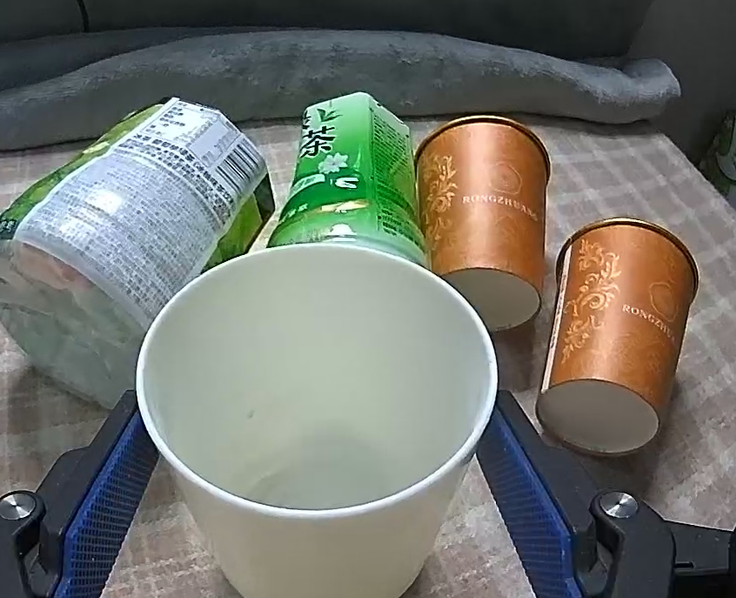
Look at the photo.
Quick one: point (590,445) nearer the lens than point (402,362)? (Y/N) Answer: N
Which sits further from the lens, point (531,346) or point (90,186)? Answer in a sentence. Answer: It would be point (531,346).
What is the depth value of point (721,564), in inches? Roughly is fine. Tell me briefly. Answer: Roughly 3 inches from the viewpoint.
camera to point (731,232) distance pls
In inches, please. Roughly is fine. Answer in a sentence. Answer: I'd say 14 inches.
